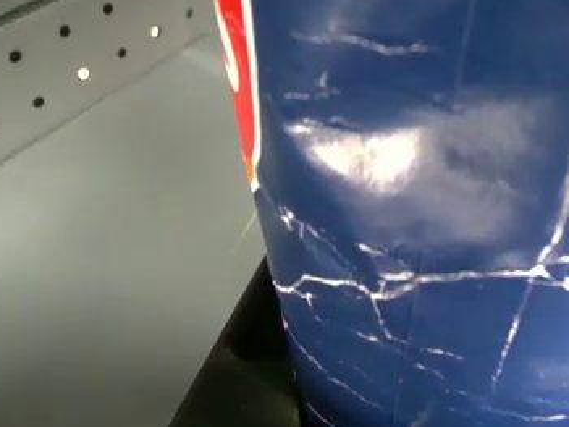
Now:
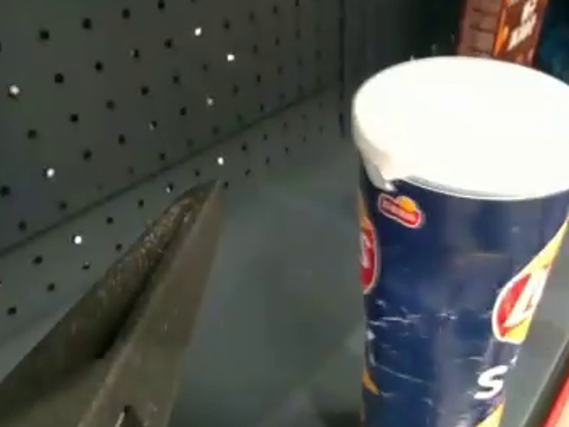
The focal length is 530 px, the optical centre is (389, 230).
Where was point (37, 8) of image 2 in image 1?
out of view
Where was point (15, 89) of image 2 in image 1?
out of view
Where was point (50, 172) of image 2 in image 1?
out of view
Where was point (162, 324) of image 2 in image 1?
on the gripper
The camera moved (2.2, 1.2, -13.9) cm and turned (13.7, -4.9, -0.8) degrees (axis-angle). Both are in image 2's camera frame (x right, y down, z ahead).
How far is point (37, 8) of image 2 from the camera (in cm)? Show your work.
Same point in image 1: out of view, so can't triangulate
Depth ≈ 27.0 cm
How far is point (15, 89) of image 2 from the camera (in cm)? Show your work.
Same point in image 1: out of view, so can't triangulate
Depth ≈ 27.8 cm
